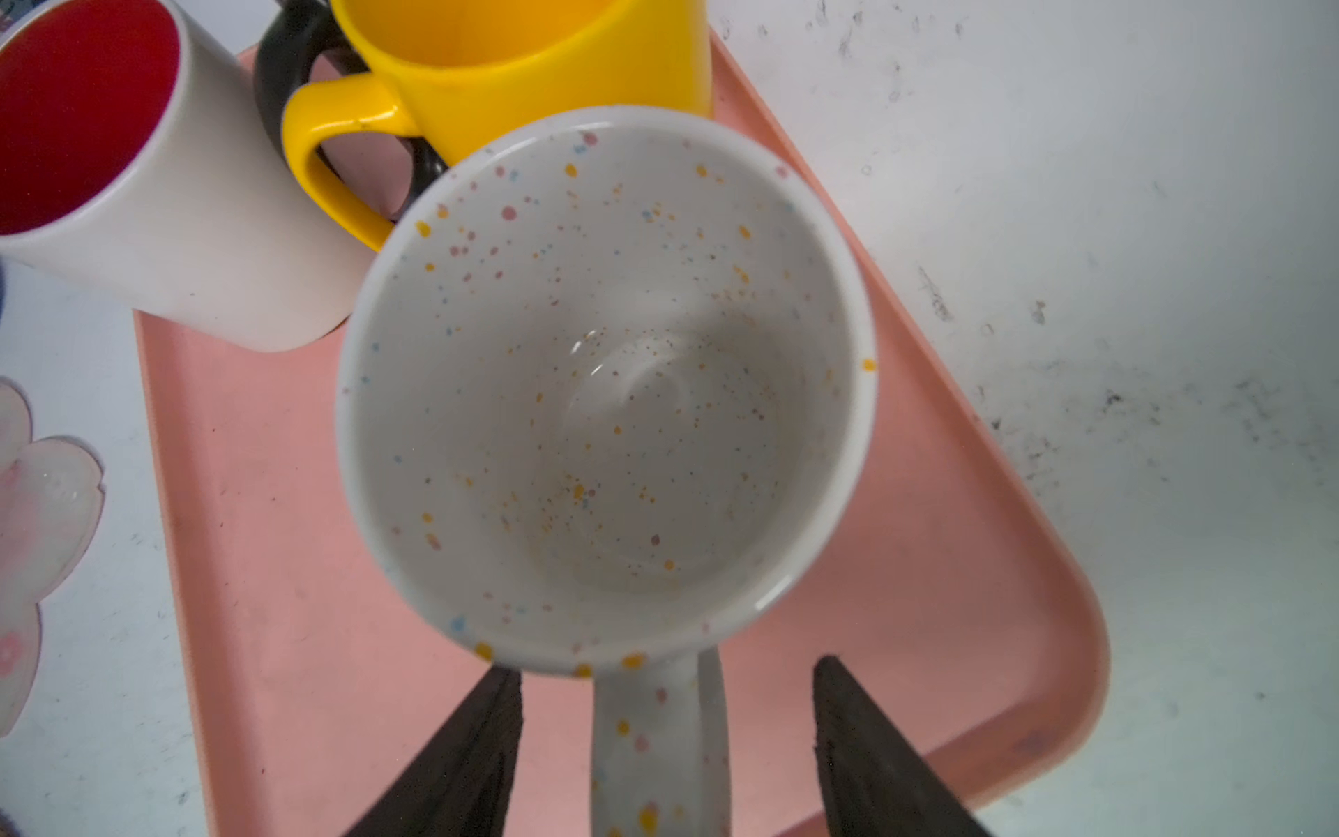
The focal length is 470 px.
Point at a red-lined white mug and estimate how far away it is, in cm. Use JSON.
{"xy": [155, 204], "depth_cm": 12.7}
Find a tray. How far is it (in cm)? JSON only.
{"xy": [946, 594], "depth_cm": 14.3}
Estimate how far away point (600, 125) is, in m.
0.08
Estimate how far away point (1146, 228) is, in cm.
16.1
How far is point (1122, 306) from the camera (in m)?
0.16
